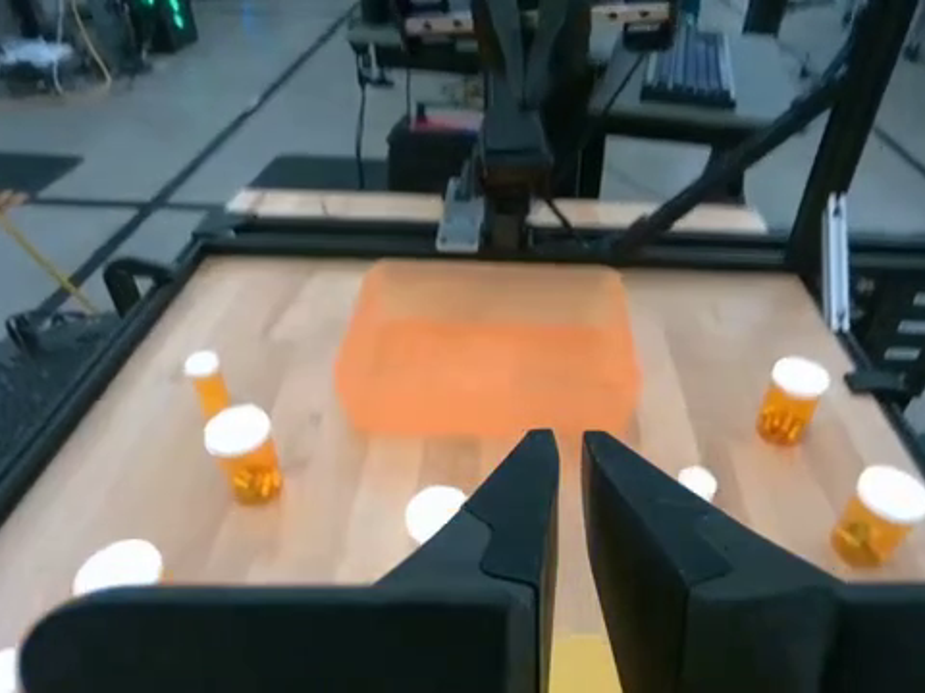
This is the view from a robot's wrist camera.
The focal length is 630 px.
Q: Imagine showing someone this image flipped left-to-right; which object would they see farther right, the white cap at pixel (891, 491) or the round cap at pixel (241, 426)? Answer in JSON.
A: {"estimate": "the round cap"}
Q: Copying the photo's arrangement of the round cap at pixel (241, 426) and the white cap at pixel (891, 491) onto a shelf, which side would the white cap at pixel (891, 491) occupy, right or left? Answer in JSON.
A: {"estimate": "right"}
